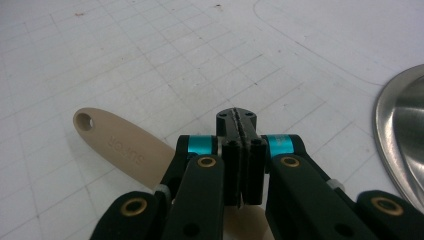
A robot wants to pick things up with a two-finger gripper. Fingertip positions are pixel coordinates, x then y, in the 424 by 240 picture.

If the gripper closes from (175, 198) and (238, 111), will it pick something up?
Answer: No

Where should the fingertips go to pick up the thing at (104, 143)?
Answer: [[94, 182], [149, 118]]

